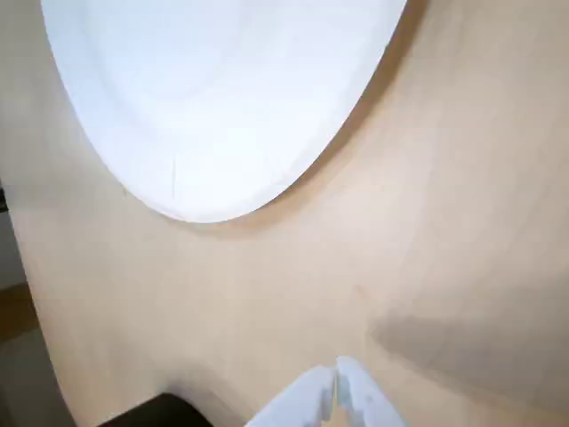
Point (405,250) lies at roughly 8 cm from the camera.
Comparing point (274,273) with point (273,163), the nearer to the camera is point (273,163).
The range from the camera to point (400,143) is 8 cm.
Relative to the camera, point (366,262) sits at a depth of 9 cm.
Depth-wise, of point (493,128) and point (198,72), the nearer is point (493,128).
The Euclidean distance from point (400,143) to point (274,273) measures 6 cm.
